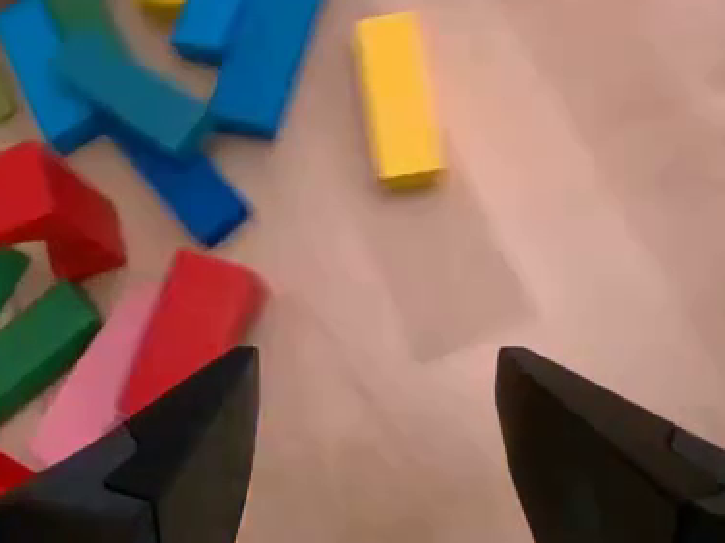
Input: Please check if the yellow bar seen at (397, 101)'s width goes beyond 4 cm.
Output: No
